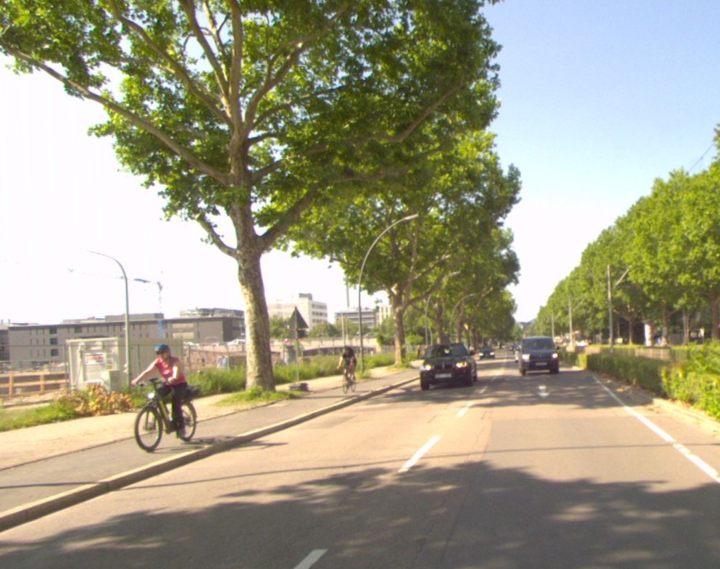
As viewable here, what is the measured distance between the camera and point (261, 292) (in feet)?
69.1

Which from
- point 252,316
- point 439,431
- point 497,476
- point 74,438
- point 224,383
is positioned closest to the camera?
point 497,476

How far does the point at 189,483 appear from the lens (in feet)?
31.1

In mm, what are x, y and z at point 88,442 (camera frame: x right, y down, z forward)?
(-4836, 3053, 13339)

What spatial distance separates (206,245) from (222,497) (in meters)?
14.9

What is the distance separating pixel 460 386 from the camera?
80.3ft

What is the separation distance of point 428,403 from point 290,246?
30.1m

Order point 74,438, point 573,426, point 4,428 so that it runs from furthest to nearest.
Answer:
point 4,428, point 74,438, point 573,426

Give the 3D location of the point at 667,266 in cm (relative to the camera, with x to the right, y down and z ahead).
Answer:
(3191, -220, 5969)

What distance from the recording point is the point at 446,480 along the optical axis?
755 cm

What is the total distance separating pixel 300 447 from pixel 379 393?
11586mm

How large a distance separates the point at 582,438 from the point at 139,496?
253 inches

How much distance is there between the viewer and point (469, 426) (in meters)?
12.5

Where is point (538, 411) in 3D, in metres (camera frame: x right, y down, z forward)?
(4.26, 3.00, 14.17)

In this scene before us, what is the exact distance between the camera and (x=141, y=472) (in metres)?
10.1

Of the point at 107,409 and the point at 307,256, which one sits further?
the point at 307,256

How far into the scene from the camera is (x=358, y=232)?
45.8 m

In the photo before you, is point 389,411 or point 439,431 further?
point 389,411

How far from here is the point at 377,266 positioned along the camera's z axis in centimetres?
4117

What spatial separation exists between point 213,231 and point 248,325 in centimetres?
397

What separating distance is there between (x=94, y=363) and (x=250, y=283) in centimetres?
1628

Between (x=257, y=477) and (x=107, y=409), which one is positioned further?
(x=107, y=409)

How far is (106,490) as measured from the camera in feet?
29.4
